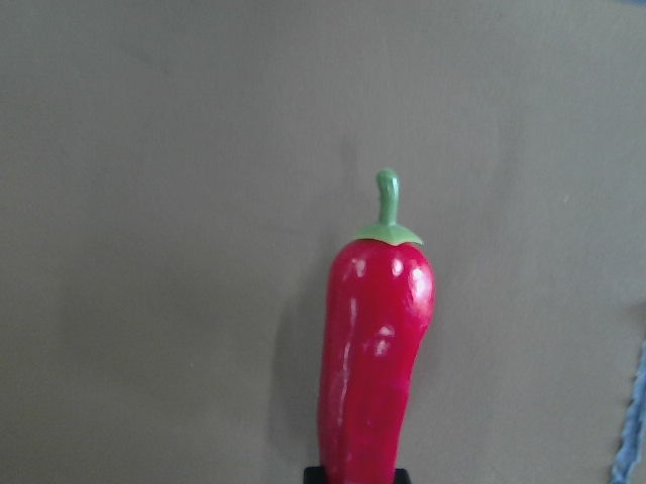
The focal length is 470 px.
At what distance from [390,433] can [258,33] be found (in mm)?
142

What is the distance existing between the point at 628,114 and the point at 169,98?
16.3 cm

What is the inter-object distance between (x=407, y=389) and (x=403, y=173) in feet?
0.240

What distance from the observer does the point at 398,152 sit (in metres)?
0.166

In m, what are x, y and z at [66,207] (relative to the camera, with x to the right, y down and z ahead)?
(-0.094, -0.014, 0.172)

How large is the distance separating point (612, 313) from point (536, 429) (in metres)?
0.049

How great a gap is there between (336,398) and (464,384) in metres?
0.051

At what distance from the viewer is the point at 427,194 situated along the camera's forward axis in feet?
0.544

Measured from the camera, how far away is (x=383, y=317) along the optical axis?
0.138 meters

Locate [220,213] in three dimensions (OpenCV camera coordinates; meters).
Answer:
(-0.037, -0.011, 0.169)

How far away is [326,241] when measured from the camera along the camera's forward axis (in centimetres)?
16.7

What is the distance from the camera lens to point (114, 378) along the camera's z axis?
171 millimetres

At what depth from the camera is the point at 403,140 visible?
0.546 ft

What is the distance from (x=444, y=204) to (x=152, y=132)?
0.108 meters

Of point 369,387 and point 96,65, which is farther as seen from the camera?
point 96,65

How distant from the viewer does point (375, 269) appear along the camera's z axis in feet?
0.457

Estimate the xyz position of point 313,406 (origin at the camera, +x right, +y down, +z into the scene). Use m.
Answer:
(-0.004, 0.058, 0.168)

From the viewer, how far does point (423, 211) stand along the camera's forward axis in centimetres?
16.6

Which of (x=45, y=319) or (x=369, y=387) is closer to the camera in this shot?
(x=369, y=387)

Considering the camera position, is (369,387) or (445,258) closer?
(369,387)

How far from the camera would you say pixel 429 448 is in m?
0.165
